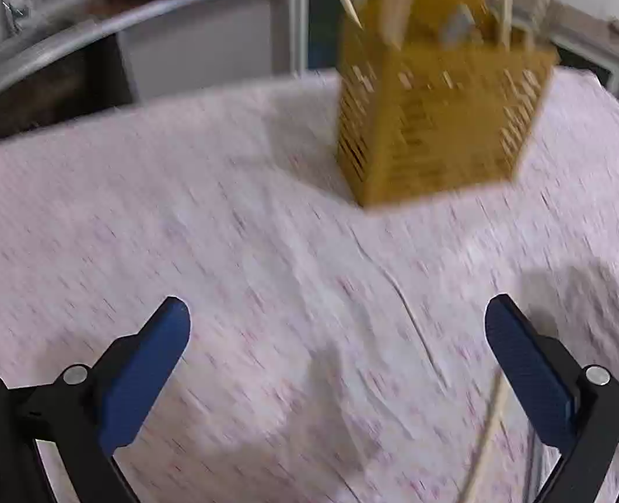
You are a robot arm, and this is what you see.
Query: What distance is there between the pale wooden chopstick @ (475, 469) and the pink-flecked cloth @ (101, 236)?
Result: 28.9cm
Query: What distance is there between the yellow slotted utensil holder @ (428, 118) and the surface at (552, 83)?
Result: 38.7cm
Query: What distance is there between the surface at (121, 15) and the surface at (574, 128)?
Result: 90.3cm
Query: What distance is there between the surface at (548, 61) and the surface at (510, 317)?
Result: 21.7cm
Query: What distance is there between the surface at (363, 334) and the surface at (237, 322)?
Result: 7.4cm
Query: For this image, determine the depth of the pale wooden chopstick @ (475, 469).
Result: 15.3cm
